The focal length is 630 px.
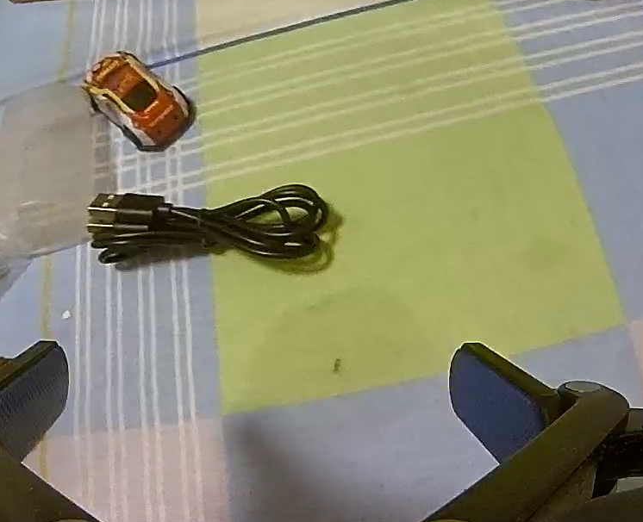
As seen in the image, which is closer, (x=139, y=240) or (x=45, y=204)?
(x=139, y=240)

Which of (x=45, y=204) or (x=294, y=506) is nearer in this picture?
(x=294, y=506)

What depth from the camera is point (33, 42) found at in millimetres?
329

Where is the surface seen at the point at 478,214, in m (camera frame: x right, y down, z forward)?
(0.060, -0.017, 0.242)

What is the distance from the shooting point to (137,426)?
0.233 meters

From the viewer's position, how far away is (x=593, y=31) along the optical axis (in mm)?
265

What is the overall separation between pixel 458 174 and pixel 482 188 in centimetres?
1.1

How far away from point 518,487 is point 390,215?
184 millimetres

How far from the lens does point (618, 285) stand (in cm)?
22.0

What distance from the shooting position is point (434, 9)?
285mm

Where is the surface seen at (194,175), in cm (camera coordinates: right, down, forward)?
(-5.5, -3.7, 27.3)

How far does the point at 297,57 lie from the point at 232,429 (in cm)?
16.8

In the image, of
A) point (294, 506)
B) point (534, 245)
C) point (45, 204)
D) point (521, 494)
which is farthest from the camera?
point (45, 204)

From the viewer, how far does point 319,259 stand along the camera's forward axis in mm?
247

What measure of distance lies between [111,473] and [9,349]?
7.6 cm

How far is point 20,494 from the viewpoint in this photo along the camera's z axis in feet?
0.213

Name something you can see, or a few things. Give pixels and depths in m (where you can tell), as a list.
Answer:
- coiled black cable (214,228)
- orange toy car (140,100): 0.272 m
- clear plastic case (41,168)

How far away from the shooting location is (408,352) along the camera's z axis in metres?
0.227
